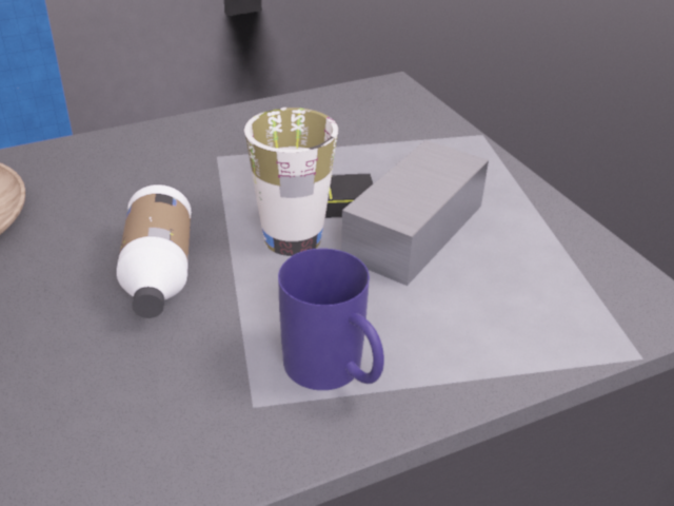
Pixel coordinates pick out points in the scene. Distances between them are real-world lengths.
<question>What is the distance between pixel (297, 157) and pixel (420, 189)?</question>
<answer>15.9 cm</answer>
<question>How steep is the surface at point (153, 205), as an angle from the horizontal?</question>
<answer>0 degrees</answer>
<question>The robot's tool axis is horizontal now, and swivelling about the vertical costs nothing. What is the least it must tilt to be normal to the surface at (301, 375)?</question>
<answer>3 degrees</answer>
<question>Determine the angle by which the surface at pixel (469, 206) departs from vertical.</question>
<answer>0 degrees</answer>
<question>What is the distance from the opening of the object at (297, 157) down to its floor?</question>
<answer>13.4 cm</answer>
